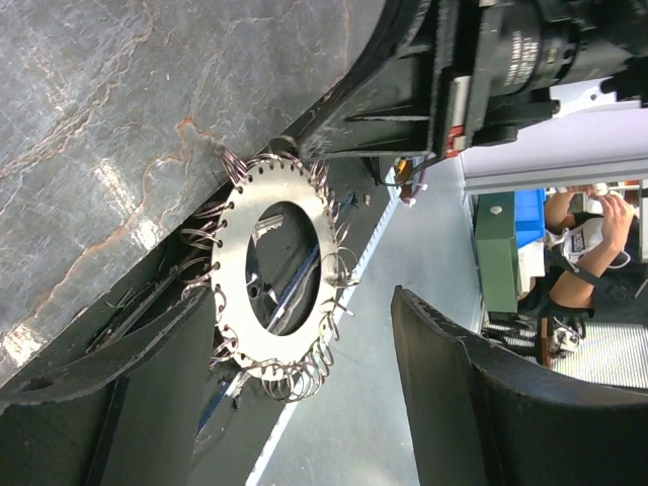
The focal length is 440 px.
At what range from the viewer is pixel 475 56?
227mm

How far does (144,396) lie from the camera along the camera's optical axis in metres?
0.082

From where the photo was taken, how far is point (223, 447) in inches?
9.14

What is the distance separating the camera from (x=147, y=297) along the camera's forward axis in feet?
0.667

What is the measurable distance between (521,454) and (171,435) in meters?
0.075

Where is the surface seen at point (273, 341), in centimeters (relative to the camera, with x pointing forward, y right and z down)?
(27.0, -3.1, 6.1)

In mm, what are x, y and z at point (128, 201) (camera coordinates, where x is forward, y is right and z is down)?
(191, -87, -18)

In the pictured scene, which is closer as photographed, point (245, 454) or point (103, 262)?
point (103, 262)

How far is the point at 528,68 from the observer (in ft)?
0.799

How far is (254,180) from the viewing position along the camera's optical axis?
0.260m

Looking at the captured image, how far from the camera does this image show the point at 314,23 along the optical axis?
0.348 meters

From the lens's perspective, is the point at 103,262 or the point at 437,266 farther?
the point at 437,266

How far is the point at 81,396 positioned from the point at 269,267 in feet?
0.717

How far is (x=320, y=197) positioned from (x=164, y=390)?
0.244m

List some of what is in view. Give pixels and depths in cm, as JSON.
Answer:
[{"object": "keys", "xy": [232, 252], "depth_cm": 24.0}]

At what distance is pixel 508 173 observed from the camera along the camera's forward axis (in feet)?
2.565

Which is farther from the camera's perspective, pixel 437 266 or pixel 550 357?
pixel 550 357

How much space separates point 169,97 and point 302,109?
12.9cm
